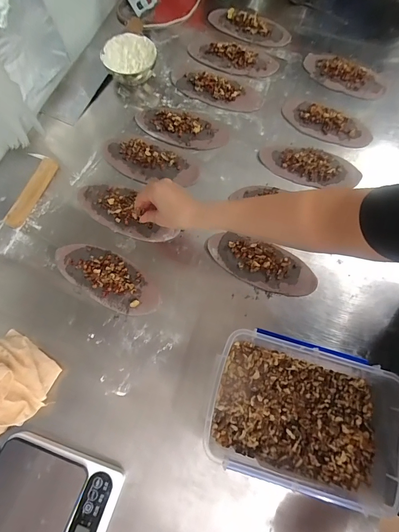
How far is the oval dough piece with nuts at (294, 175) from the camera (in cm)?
60.7
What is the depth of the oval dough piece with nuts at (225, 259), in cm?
54.0
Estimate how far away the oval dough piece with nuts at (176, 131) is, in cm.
63.0
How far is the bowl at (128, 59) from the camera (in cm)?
65.3
